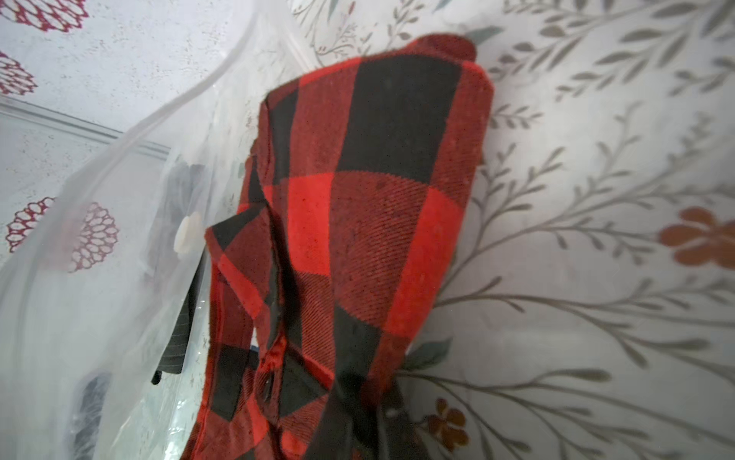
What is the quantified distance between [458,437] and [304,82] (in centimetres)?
14.1

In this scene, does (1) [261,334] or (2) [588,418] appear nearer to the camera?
(2) [588,418]

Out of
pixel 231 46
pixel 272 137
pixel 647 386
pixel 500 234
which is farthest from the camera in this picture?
pixel 231 46

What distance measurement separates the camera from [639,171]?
0.231 feet

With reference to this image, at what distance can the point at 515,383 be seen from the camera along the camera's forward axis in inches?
3.29

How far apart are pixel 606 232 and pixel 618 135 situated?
0.087ft

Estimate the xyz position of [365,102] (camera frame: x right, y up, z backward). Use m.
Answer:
(0.000, 0.038, -0.086)

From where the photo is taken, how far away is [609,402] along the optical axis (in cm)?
6.8

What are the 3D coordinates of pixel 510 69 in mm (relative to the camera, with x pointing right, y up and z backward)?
(56, 56, -99)

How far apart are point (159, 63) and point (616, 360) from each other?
2.236ft

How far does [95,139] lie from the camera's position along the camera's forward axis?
65.7cm

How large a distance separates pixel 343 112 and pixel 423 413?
0.371 feet

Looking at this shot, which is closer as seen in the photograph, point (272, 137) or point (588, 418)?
point (588, 418)

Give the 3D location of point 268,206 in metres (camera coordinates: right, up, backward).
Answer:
(-0.052, 0.009, -0.137)

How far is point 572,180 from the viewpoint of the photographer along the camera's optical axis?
3.16 inches

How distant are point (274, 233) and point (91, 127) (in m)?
0.845

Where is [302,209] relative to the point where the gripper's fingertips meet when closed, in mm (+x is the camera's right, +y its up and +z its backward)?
(-27, 57, -14)

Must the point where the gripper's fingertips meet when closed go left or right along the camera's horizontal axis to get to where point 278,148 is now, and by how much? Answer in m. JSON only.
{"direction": "left", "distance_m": 0.042}

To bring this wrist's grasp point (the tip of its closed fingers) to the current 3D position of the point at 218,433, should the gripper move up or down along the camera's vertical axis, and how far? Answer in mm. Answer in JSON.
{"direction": "down", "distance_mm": 74}

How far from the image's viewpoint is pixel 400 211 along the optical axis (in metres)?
0.078

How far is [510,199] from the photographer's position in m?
0.092

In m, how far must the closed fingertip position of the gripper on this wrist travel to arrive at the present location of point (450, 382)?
0.033

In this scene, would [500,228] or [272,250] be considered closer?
[500,228]

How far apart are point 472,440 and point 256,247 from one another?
0.121 meters

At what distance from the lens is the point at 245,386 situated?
0.552ft

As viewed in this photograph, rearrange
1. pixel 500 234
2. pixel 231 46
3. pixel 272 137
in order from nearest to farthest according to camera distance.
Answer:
pixel 500 234 < pixel 272 137 < pixel 231 46

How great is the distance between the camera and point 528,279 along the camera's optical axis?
8.5 centimetres
